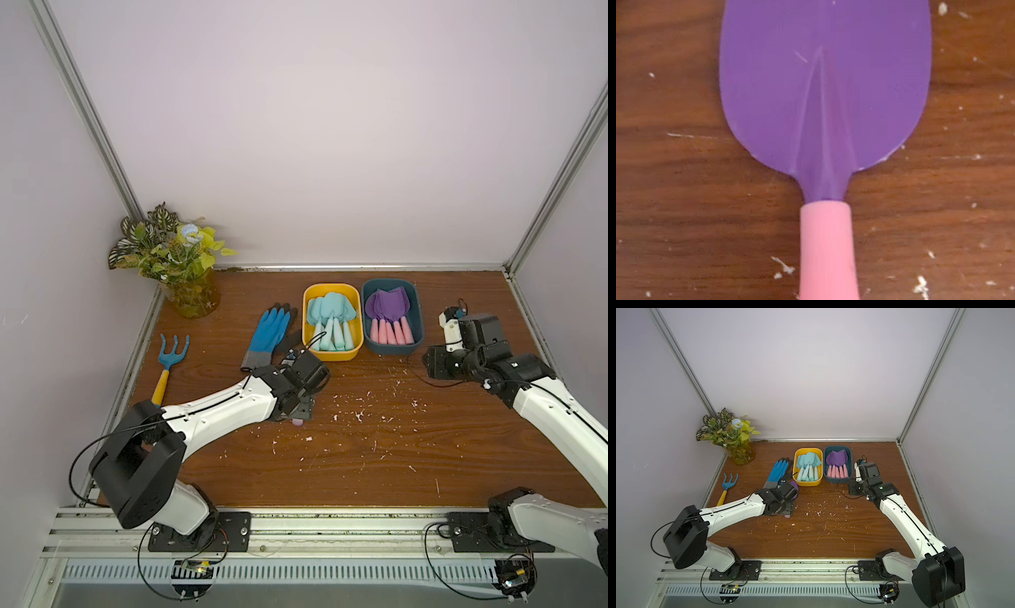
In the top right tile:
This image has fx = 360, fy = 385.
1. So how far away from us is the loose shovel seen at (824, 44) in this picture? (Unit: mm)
136 mm.
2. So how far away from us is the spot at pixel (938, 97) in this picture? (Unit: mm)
145 mm.
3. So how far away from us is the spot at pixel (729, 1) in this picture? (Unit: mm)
131 mm.
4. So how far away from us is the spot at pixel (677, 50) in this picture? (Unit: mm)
137 mm.
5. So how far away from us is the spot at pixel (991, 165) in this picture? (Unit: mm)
145 mm.
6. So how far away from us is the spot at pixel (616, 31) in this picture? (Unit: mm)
135 mm.
